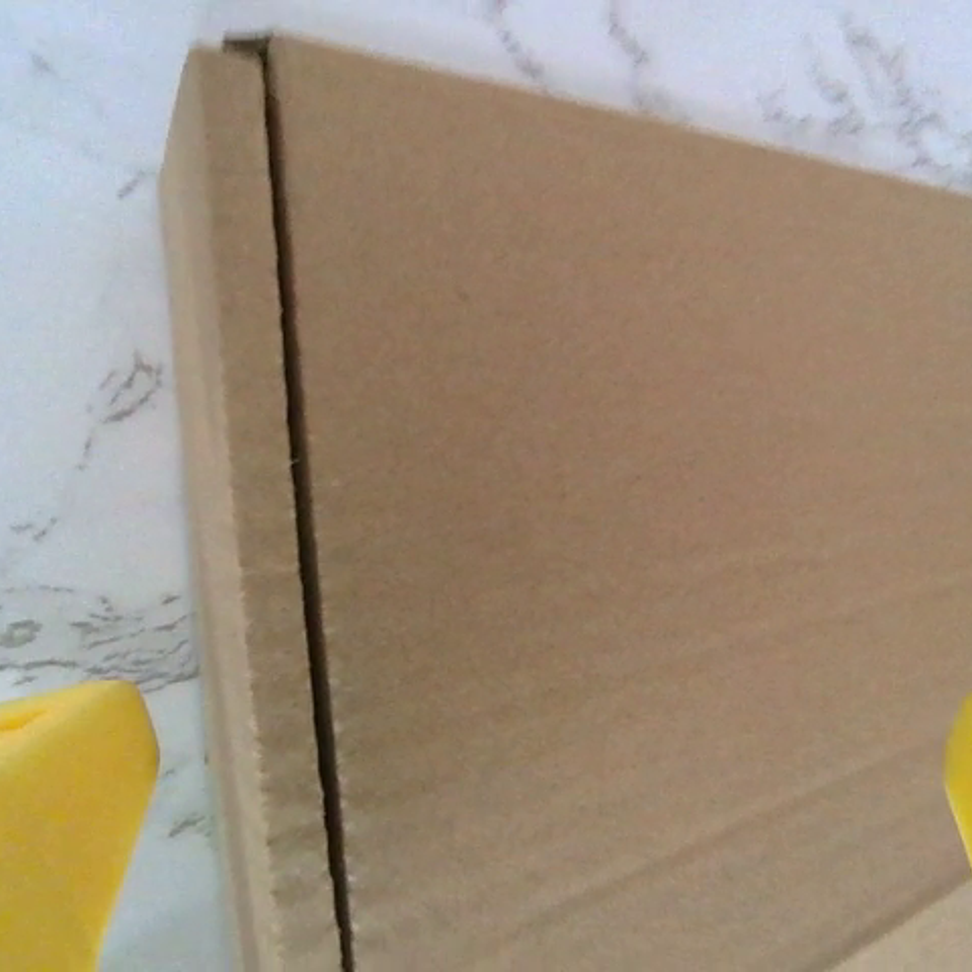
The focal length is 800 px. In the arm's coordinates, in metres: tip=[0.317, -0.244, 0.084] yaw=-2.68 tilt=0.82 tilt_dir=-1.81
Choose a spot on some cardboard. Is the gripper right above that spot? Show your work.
Cardboard: pixel (699, 456)
Where the gripper would land: (465, 699)
Offset right in the picture: about 0.046 m
Offset up in the picture: about 0.038 m
Picture right, in the arm's axes = (cos(yaw), sin(yaw)) = (cos(-2.68), sin(-2.68)) = (-0.895, -0.445)
Picture up, in the arm's axes = (-sin(yaw), cos(yaw)) = (0.445, -0.895)
Move = offset right * picture right + offset up * picture up = 0.046 * (-0.895, -0.445) + 0.038 * (0.445, -0.895) = (-0.024, -0.054) m
New position = tip + move = (0.317, -0.244) + (-0.024, -0.054) = (0.293, -0.298) m
Distance to move = sqrt((-0.024)^2 + (-0.054)^2) = 0.059 m
Lined up (within 0.02 m)? 0.059 >= 0.02, so no
